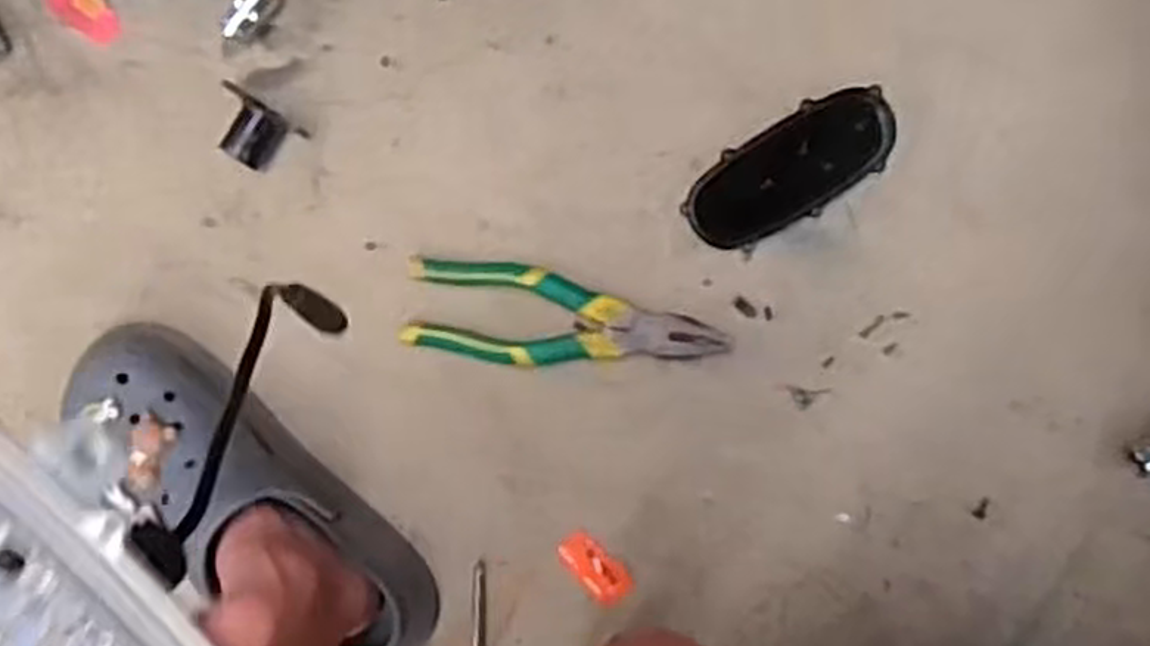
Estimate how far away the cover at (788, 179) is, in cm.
69.2
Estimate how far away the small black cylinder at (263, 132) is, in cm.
71.8
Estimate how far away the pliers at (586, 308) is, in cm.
70.9
